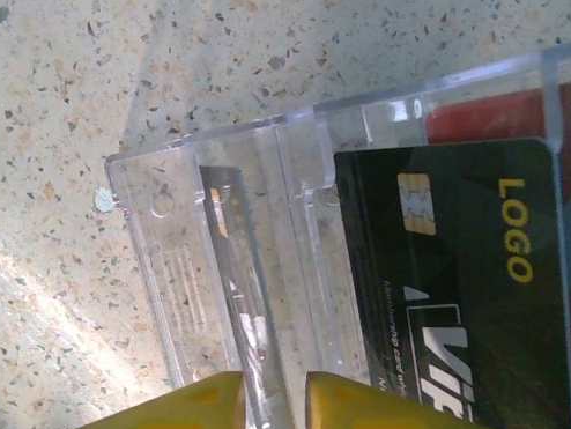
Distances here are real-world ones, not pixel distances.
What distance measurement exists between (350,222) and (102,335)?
10.3 centimetres

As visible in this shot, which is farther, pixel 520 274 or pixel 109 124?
pixel 109 124

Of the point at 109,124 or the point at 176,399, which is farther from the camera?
the point at 109,124

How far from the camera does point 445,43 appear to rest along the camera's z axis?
150mm

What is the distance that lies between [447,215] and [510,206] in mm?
11

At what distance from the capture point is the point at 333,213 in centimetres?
15.1

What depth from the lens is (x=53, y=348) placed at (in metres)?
0.154

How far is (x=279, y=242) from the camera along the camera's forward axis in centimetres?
15.4

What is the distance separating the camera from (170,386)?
0.527ft

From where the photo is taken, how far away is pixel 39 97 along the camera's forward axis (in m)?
0.140

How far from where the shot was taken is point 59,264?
0.491ft

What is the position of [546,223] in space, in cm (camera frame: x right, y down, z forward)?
(3.8, 0.1, 6.7)

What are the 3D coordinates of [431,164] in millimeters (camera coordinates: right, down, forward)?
(25, -9, 80)

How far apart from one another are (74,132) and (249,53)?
6.1 cm

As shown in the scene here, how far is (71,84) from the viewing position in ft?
0.462

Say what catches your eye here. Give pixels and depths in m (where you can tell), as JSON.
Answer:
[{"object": "clear acrylic slotted tray", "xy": [175, 221]}, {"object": "black plastic credit card", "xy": [452, 290], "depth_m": 0.082}]

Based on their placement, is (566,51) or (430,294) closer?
(430,294)

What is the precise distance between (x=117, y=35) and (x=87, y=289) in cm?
8.4
